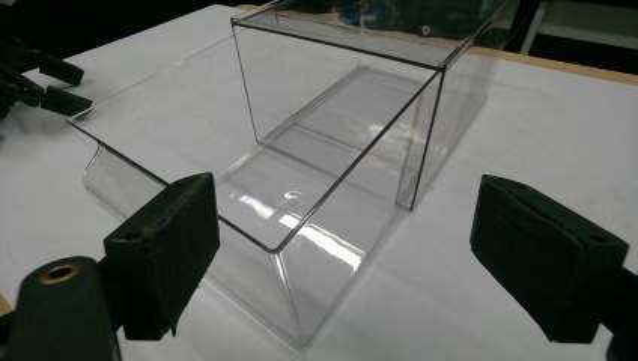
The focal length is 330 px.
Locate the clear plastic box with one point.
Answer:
[376,83]

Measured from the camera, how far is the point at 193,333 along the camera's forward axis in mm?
186

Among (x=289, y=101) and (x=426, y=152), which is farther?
(x=289, y=101)

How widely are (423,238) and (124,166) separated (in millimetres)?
183

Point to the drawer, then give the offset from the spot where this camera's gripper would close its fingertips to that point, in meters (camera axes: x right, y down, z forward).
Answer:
(227,203), offset (-0.080, 0.009, 0.145)

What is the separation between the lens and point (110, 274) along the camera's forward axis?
6.5 centimetres

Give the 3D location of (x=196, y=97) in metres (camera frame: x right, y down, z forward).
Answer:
(-0.087, -0.061, 0.235)

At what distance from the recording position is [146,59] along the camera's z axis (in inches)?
18.56

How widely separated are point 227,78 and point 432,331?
8.64 inches

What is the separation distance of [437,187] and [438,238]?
0.050 m

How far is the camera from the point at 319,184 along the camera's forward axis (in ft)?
0.873

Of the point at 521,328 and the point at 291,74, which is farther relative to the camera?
the point at 291,74

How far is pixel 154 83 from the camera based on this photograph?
20.3 centimetres

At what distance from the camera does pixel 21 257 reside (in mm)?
227

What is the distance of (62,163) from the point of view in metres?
0.301

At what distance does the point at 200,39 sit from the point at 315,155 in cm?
35.6

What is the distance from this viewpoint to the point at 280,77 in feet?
0.889

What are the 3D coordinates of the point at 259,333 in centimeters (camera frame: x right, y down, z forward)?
(-3.3, 8.6, 18.4)

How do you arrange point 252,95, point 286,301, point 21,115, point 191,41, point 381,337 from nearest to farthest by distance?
point 286,301, point 381,337, point 252,95, point 21,115, point 191,41
